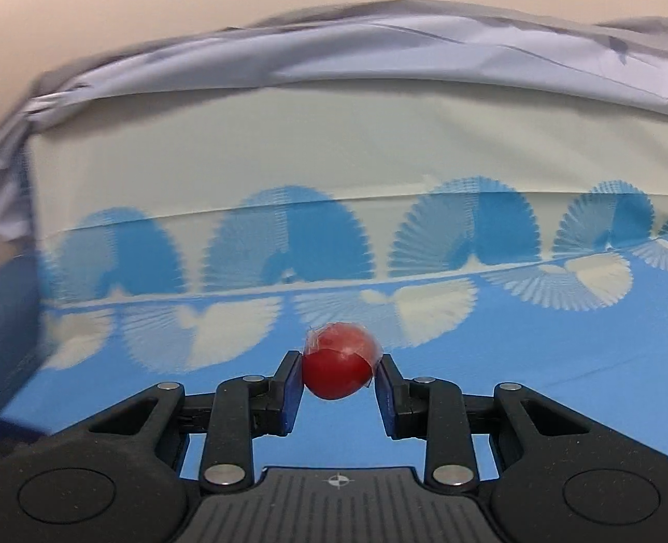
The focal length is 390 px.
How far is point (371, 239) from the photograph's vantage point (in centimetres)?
60.5

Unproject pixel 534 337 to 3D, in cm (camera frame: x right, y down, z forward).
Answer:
(25.3, 8.4, 43.9)

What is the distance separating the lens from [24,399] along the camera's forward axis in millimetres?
427

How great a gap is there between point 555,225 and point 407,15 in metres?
0.45

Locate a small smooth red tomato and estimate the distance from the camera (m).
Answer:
[338, 360], 0.130 m

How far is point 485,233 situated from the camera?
0.60 m

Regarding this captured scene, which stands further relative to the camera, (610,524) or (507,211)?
(507,211)

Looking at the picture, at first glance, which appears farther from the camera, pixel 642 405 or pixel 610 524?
pixel 642 405

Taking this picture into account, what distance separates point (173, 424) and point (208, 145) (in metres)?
0.56

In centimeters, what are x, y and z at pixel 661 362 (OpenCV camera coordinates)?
(39.7, 11.2, 33.5)

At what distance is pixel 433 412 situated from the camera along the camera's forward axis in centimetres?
8.1

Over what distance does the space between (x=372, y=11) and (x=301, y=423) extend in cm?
66.7

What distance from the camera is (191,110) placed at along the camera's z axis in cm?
55.2

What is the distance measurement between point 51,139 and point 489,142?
0.79 metres

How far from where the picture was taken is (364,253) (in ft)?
2.00

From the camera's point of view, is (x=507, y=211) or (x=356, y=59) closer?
(x=356, y=59)

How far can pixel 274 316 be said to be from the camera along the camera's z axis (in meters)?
0.58

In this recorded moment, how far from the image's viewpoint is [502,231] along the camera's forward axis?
602mm
